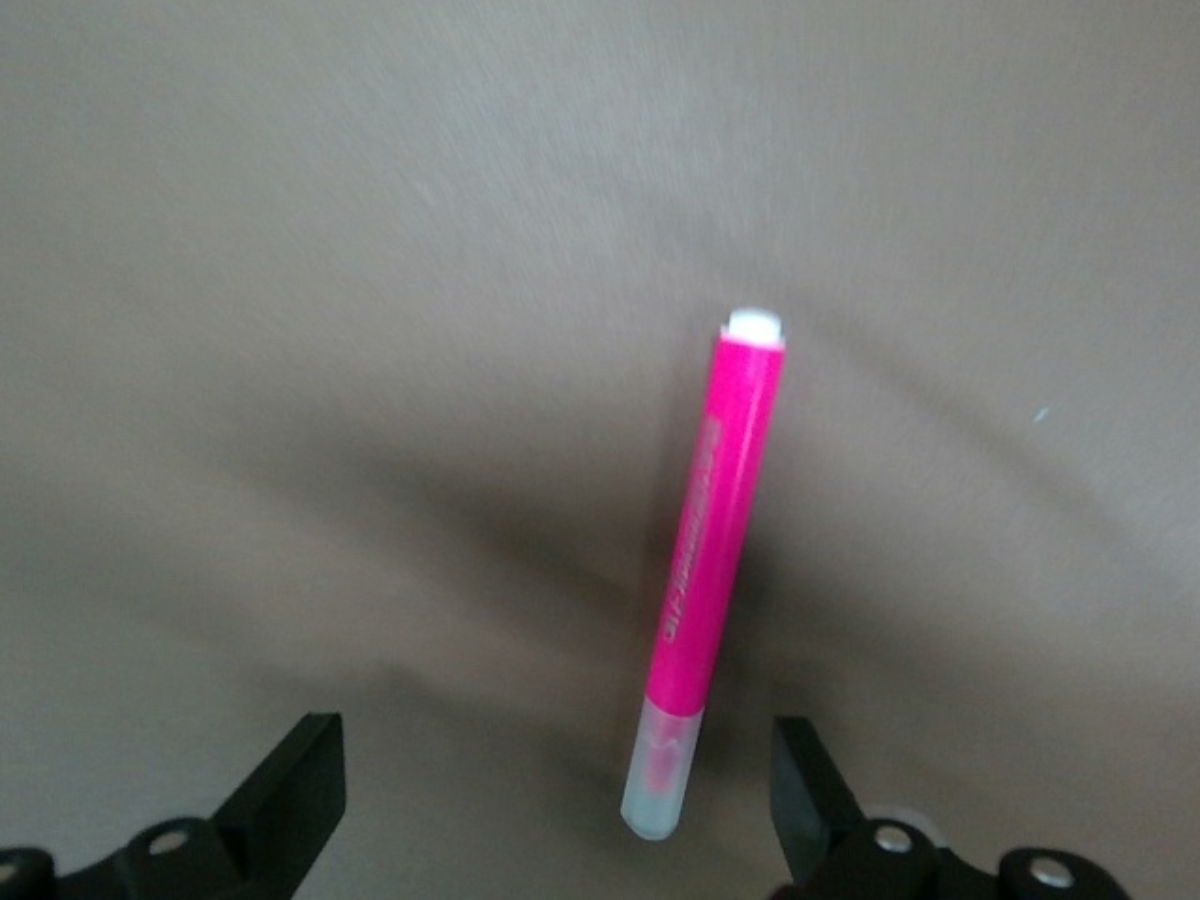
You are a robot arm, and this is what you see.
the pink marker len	13 centimeters
